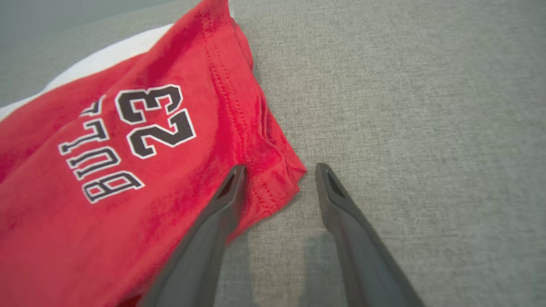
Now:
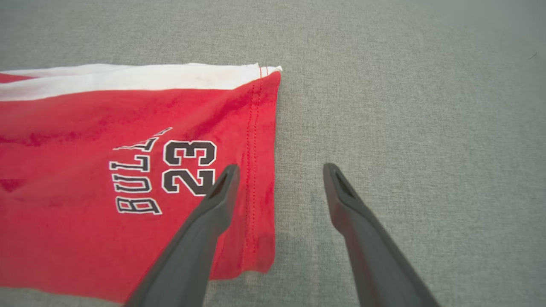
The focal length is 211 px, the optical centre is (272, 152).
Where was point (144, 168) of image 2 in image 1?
moved
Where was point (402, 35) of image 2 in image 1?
out of view
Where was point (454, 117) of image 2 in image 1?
out of view
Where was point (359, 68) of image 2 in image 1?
[490, 45]
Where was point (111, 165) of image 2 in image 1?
moved
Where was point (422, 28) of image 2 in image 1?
out of view
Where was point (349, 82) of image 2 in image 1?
[485, 69]
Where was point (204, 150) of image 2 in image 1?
moved
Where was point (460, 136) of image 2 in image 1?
out of view
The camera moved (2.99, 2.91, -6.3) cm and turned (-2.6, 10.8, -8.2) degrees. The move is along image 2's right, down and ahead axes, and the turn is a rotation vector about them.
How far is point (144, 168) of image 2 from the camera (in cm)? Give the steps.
Same point in image 1: it moved, so can't triangulate
Estimated depth ≈ 12.4 cm
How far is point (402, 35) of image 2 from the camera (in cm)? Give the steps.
Same point in image 1: out of view, so can't triangulate
Estimated depth ≈ 22.7 cm
